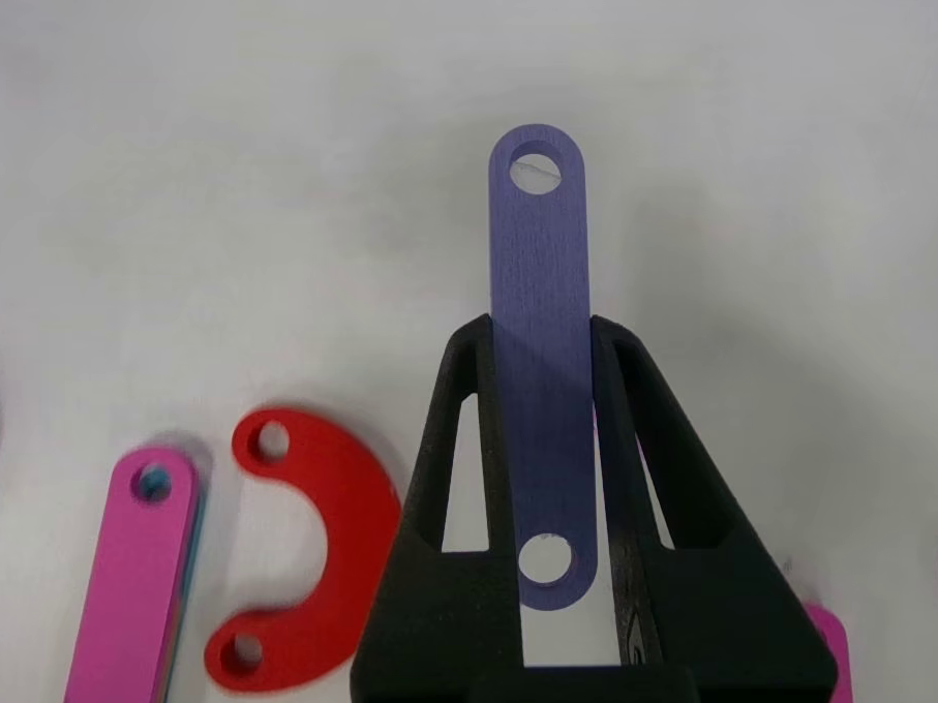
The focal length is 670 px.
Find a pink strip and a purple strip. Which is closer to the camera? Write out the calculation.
Pink strip: pixel (130, 589), depth ≈ 15.7 cm
Purple strip: pixel (539, 248), depth ≈ 12.4 cm
Depths: 12.4 < 15.7
Closer to the camera: purple strip
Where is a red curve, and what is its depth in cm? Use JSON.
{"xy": [360, 544], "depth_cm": 16.2}
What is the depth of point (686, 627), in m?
0.071
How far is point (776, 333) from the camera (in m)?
0.179
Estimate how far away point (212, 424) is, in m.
0.170
